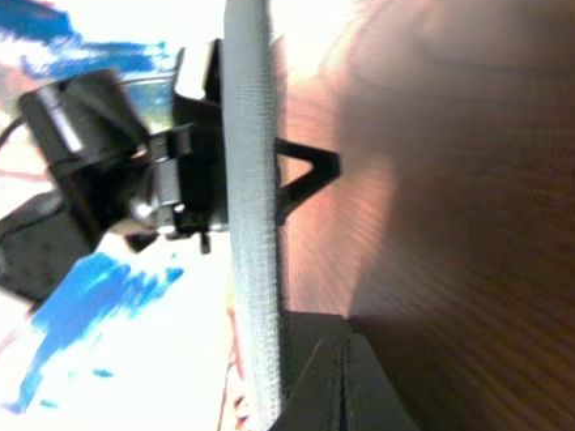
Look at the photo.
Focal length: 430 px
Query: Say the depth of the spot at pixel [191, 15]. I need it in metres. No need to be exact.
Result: approx. 1.12 metres
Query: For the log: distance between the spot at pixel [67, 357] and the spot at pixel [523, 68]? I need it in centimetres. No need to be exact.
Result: approx. 137 centimetres
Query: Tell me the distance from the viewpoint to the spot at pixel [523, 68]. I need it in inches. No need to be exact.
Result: approx. 6 inches
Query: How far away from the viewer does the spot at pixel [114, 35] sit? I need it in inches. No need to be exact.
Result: approx. 44 inches
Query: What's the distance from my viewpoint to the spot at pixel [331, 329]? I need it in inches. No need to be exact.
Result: approx. 11 inches
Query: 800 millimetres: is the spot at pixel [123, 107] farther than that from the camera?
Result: no
